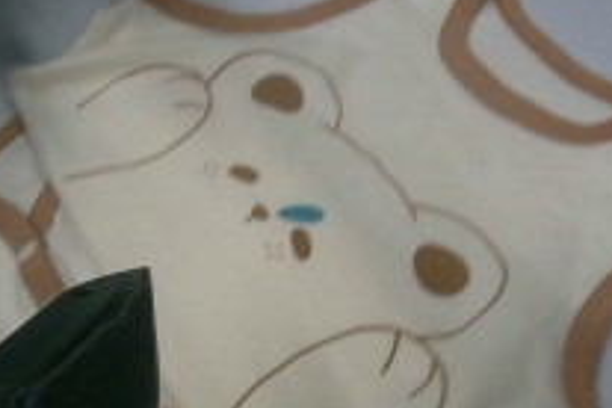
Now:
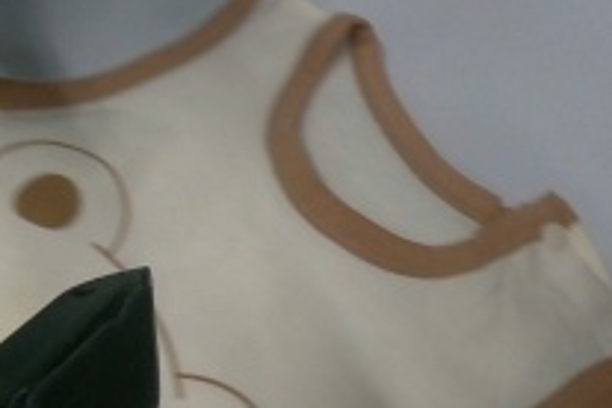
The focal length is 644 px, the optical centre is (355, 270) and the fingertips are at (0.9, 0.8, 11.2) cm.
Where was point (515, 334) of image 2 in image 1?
out of view
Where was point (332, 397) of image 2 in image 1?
[531, 219]
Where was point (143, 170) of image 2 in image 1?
[346, 74]
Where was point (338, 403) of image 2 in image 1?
[536, 223]
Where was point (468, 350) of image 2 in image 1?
out of view
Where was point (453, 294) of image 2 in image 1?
[609, 153]
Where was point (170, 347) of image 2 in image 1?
[398, 187]
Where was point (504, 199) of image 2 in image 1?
out of view
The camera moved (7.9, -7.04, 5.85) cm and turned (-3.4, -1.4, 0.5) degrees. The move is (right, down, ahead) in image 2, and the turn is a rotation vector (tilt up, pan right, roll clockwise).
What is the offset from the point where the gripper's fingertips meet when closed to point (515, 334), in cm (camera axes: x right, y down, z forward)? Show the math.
Same point in image 1: out of view, so can't triangulate
Estimated depth ≈ 18.7 cm
Right of the camera = (x - centre x) · depth / focal length = (515 - 355) · 18.7 / 644 = 4.6 cm
Down from the camera = (y - centre y) · depth / focal length = (334 - 270) · 18.7 / 644 = 1.9 cm
Offset = (right, down, depth) - fingertips = (4.6, 1.9, 18.7) - (0.9, 0.8, 11.2) = (3.7, 1.1, 7.5) cm
Between the fingers? no
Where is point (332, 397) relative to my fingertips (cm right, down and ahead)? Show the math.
Same point in image 1: (531, 219)
Lens distortion: small
Without the rotation = (531, 219) rotated by (3.4, 1.4, -0.5) degrees = (549, 178)
Disparity in y = 178 - 397 = -219 px
Pixels from centre = 178 - 270 = -92 px
Depth = (focal length · move down - pixels from centre · move ahead) / disparity = (644 · (-7.04) - (-92) · 5.85) / (-219) = (-4533.76 - (-538.2)) / (-219) = -3995.56 / (-219) = 18.2 cm
Right of the camera = (x - centre x) · depth / focal length = (332 - 355) · 18.2 / 644 = -0.6 cm
Down from the camera = (y - centre y) · depth / focal length = (397 - 270) · 18.2 / 644 = 3.6 cm
Offset = (right, down, depth) - fingertips = (-0.6, 3.6, 18.2) - (0.9, 0.8, 11.2) = (-1.5, 2.8, 7.0) cm
Between the fingers? no
